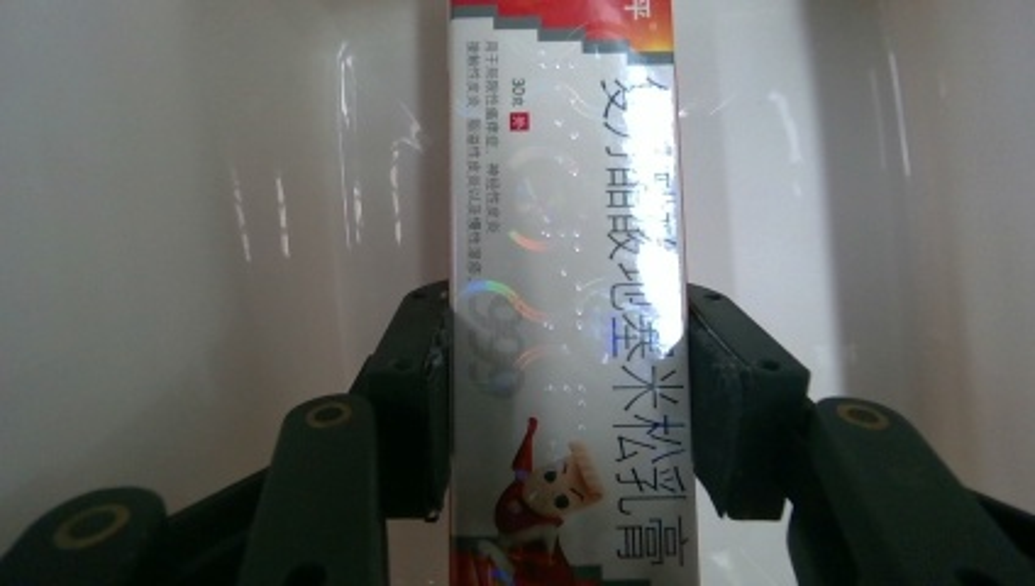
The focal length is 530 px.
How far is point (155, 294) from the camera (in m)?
0.143
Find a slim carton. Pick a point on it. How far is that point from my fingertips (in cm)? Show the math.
Where the fingertips would meet: at (558, 323), depth ≈ 11.2 cm
Slim carton: at (567, 245), depth ≈ 8.9 cm
Forward = object depth − fingertip depth = 8.9 − 11.2 = -2.3 cm
Right of the fingertips ≈ 0.0 cm
Down from the fingertips ≈ -1.4 cm
Distance = √(forward² + right² + down²) = √((-2.3)² + 0.0² + (-1.4)²) = 2.7 cm
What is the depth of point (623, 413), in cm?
8.2
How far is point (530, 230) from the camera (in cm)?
9.0
